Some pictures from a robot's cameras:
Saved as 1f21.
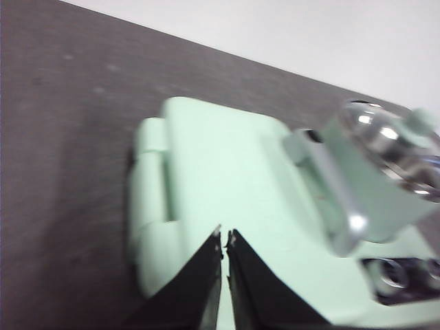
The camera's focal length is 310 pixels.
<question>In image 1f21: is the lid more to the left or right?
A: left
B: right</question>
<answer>B</answer>
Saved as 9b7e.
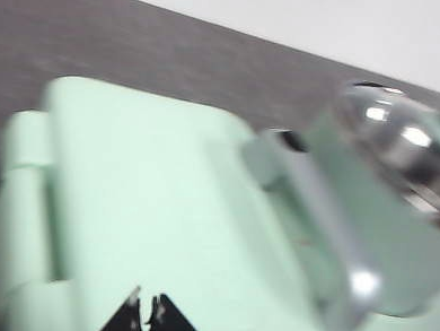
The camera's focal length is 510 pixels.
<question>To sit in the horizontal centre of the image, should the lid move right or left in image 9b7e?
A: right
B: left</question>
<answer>B</answer>
